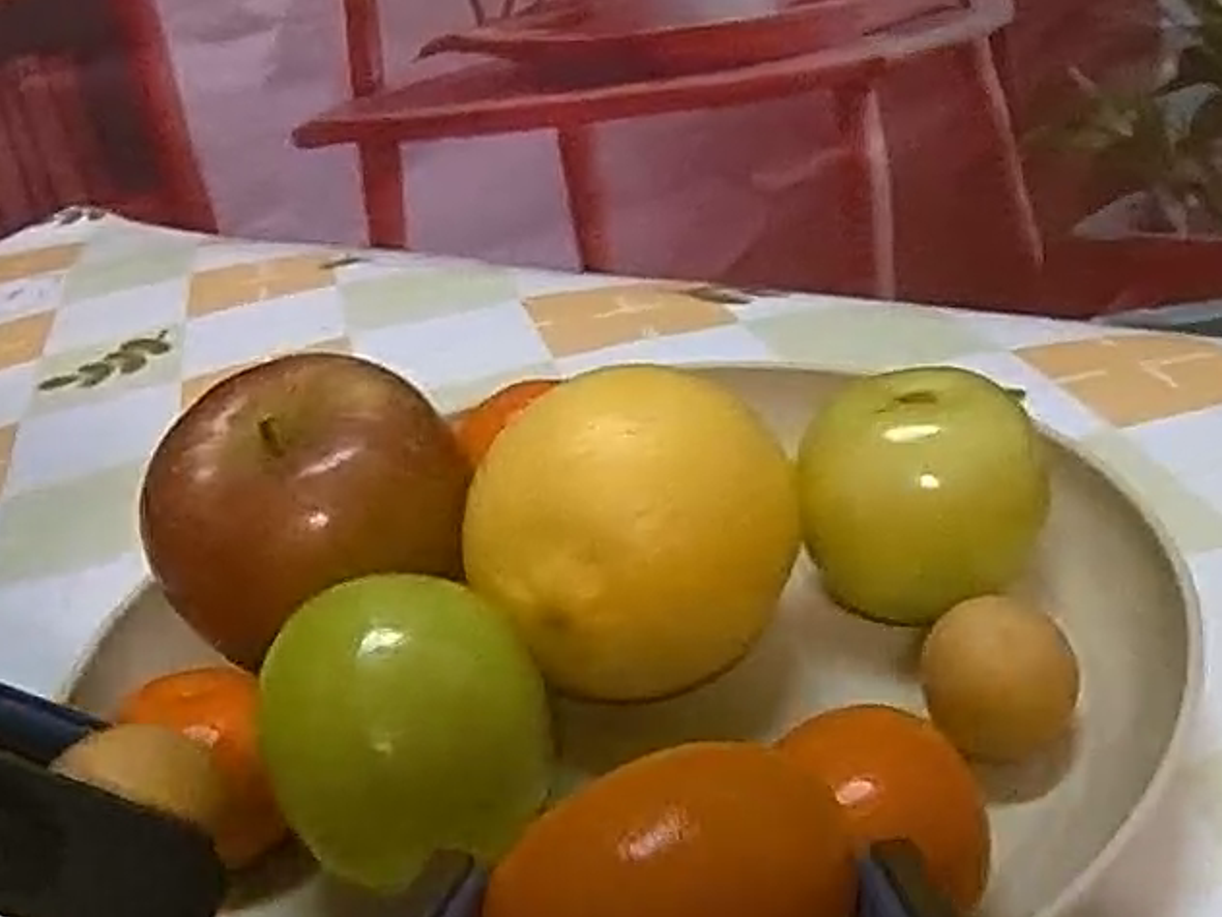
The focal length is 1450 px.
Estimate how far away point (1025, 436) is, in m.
0.25
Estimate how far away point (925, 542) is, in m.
0.25
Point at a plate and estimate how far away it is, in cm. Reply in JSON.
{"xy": [1108, 575], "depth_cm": 24.6}
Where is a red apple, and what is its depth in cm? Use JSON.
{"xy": [314, 471], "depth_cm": 24.5}
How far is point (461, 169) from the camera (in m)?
0.88
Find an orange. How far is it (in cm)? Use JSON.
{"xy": [668, 916], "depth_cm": 13.0}
